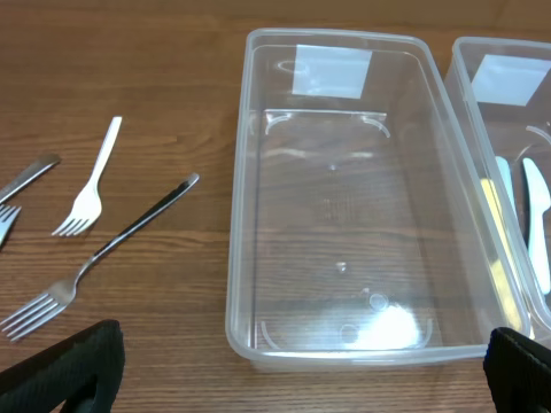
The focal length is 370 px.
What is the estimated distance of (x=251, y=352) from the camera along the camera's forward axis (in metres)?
0.207

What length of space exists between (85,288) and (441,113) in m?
0.345

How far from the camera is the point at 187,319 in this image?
31.0cm

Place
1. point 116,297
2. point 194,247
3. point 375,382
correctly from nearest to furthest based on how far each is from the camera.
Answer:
point 375,382 → point 116,297 → point 194,247

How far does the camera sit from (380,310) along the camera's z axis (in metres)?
0.315

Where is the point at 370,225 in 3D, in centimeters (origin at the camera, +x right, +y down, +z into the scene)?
(9.4, 1.9, 36.3)

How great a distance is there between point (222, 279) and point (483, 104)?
0.373 meters

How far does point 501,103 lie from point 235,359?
41.9cm

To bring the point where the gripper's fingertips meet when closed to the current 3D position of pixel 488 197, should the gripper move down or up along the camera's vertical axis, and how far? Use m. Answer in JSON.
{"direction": "up", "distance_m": 0.041}

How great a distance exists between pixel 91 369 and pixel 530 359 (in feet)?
0.308

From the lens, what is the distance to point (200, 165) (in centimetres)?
40.1

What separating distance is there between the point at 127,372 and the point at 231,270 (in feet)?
0.431

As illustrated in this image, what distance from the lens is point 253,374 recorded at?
0.940 feet

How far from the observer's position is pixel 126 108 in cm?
44.6

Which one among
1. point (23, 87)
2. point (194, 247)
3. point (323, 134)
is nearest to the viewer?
point (194, 247)

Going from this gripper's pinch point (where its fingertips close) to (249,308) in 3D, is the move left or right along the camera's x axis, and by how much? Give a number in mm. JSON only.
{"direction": "left", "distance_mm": 28}

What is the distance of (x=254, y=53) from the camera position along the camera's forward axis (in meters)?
0.365

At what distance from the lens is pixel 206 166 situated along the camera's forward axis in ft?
1.312

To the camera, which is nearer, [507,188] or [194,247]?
[194,247]

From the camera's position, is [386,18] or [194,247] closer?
[194,247]

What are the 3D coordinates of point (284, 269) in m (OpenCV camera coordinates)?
(0.008, 0.056, 0.336)

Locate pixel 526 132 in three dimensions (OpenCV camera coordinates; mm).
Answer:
(315, -93, 441)

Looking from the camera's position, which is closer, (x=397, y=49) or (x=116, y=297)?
(x=116, y=297)

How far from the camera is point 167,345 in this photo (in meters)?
0.299

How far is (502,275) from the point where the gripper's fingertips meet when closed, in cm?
20.3

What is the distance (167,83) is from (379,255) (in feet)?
1.085

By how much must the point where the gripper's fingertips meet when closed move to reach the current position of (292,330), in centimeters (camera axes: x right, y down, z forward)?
(0.7, 6.8, 21.1)
